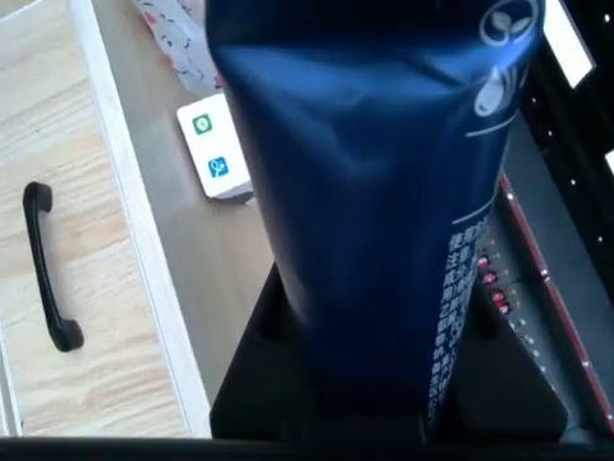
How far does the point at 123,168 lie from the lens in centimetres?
32.9

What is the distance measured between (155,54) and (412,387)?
461 millimetres

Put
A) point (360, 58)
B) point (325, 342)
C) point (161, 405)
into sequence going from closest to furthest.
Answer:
point (360, 58)
point (325, 342)
point (161, 405)

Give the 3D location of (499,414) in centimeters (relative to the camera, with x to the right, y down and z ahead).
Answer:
(3.1, 3.0, 6.6)

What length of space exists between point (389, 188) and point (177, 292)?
11.14 inches

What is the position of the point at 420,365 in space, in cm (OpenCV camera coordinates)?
(1.8, 2.1, 6.4)

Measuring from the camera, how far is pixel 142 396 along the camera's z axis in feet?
0.981

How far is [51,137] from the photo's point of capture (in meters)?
0.348

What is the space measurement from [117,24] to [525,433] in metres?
0.445

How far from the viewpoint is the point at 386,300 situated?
5.7 centimetres

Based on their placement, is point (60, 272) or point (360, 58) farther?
point (60, 272)

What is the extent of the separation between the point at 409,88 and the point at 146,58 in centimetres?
43.8

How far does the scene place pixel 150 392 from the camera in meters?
0.298

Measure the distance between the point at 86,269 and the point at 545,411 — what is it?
1.074ft

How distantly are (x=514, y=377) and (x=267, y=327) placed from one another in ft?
0.153

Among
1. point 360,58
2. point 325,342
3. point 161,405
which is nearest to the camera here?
point 360,58

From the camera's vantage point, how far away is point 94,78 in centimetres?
34.7

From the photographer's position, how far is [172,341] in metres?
0.298

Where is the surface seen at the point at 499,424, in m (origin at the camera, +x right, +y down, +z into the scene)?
(0.031, 0.031, 0.064)

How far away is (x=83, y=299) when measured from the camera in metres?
0.320

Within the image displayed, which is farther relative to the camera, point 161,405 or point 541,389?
point 161,405

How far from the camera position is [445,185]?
48mm
